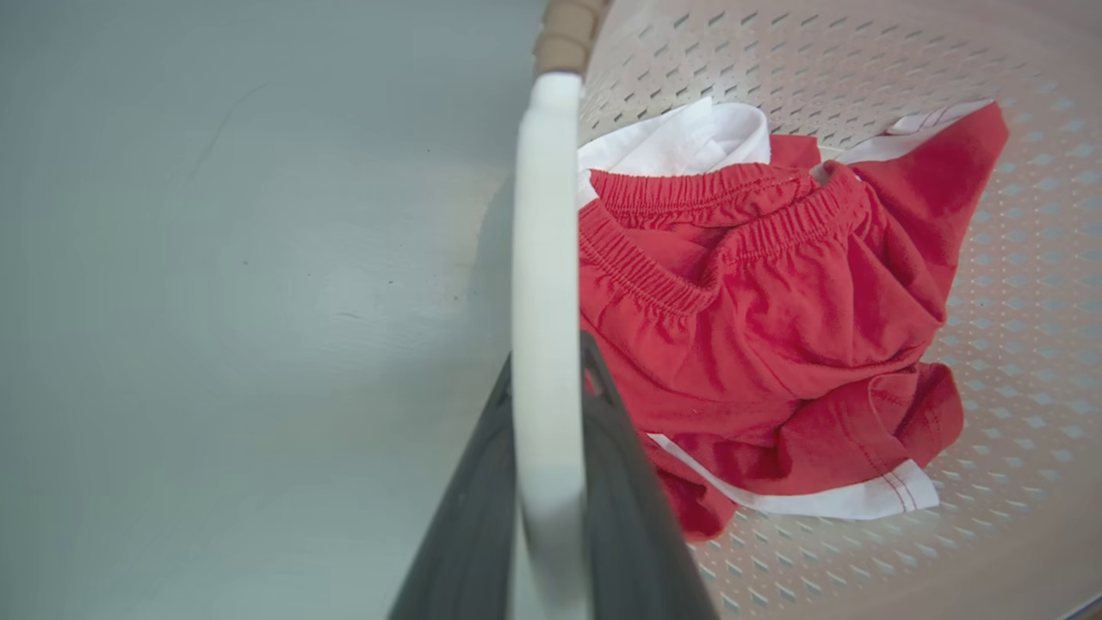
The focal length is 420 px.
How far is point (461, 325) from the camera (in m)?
0.225
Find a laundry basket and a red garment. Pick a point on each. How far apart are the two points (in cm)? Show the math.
Laundry basket: pixel (851, 63), depth ≈ 16.4 cm
Red garment: pixel (767, 278), depth ≈ 18.2 cm
Difference across the image ≈ 9.1 cm
Depth difference = 18.2 - 16.4 = 1.8 cm
Straight-line distance = √(difference across the image² + depth difference²) = √(9.1² + 1.8²) = 9.3 cm
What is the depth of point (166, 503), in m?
0.199
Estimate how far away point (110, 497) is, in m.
0.194
